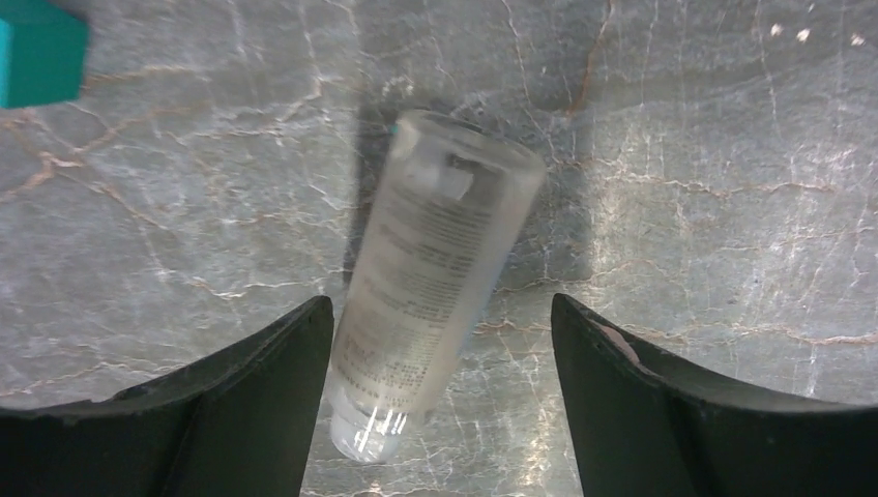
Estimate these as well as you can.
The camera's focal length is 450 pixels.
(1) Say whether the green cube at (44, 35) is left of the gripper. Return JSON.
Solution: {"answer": true}
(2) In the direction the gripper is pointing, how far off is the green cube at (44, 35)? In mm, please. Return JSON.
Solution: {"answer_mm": 47}
